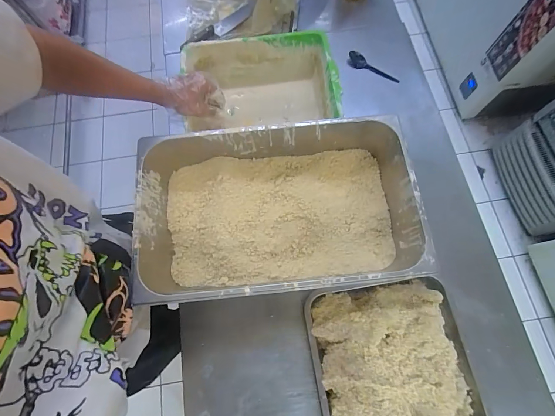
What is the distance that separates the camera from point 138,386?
0.564m

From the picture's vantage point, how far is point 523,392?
0.566 meters

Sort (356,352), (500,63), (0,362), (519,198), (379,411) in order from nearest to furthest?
(0,362) → (379,411) → (356,352) → (500,63) → (519,198)

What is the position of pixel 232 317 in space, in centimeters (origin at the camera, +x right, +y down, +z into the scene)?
(-9.9, 23.7, 61.4)

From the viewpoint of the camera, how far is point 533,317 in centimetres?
143.9

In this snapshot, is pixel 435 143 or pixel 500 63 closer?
pixel 435 143

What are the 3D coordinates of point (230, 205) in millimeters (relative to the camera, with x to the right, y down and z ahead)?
(-106, -6, 644)

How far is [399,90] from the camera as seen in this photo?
0.773 m

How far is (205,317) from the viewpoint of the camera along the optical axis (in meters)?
0.611

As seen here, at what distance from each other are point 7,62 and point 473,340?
861 mm

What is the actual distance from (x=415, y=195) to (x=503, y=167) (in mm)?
1430

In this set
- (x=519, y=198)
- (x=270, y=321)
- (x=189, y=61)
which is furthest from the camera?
(x=519, y=198)

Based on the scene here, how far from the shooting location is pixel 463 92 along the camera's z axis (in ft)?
5.285

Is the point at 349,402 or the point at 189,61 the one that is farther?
the point at 189,61

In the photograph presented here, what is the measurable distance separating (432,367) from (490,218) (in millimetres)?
1465

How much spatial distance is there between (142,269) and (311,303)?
12.83 inches

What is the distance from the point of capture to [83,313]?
1.140 feet

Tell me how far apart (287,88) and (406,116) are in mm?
337

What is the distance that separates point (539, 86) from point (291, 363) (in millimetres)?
1732

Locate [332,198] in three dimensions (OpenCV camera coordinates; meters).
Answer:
(0.127, -0.022, 0.656)

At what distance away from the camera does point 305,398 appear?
21.88 inches

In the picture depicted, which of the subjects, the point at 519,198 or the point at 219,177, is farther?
the point at 519,198

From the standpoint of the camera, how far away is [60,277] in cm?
31.5
